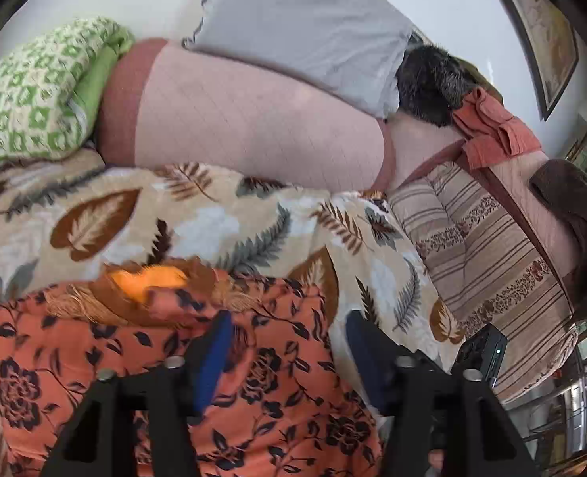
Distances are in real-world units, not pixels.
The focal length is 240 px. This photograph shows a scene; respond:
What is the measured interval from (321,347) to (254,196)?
0.299 metres

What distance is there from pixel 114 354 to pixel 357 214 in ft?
1.835

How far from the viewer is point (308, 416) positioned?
20.4 cm

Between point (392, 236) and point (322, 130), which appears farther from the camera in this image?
point (392, 236)

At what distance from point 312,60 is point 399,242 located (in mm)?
521

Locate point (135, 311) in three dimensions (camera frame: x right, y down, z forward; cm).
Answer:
(-18.0, 8.0, 22.5)

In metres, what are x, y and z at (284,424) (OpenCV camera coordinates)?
(-0.007, 0.180, 0.186)

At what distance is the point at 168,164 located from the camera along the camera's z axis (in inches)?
16.33

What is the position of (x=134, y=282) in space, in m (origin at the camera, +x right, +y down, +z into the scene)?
(-0.189, 0.050, 0.242)

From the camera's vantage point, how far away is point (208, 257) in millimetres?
331

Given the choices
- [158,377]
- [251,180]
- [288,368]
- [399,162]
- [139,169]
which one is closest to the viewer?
[158,377]

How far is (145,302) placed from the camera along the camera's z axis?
9.31 inches

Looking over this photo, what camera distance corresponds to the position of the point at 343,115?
57.3cm

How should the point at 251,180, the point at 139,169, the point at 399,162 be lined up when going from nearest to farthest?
1. the point at 139,169
2. the point at 251,180
3. the point at 399,162

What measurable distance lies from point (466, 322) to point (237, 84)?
2.449ft

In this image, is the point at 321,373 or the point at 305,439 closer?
the point at 305,439

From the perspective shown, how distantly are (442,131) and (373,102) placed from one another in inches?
10.31

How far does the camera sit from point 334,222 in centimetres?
51.7

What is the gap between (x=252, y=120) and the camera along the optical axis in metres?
0.453

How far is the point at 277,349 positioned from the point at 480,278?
565 mm

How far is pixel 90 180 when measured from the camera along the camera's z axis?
0.299 meters

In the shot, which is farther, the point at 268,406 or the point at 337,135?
the point at 337,135

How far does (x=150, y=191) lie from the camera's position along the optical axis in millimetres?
352
